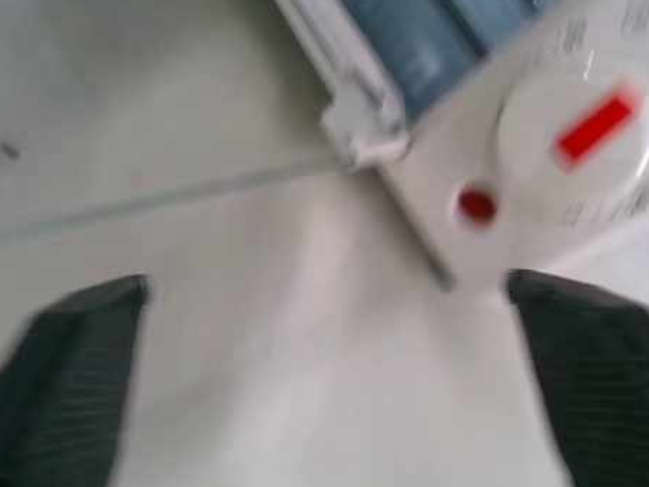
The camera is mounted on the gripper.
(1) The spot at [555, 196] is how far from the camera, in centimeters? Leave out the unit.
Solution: 16.2
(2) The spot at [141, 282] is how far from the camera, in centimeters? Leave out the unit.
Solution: 9.7
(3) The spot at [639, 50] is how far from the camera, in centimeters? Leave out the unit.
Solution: 15.2
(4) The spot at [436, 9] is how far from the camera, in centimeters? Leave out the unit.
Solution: 18.9
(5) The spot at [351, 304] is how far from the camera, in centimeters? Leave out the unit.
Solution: 20.0
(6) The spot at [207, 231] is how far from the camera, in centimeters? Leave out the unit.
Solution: 18.1
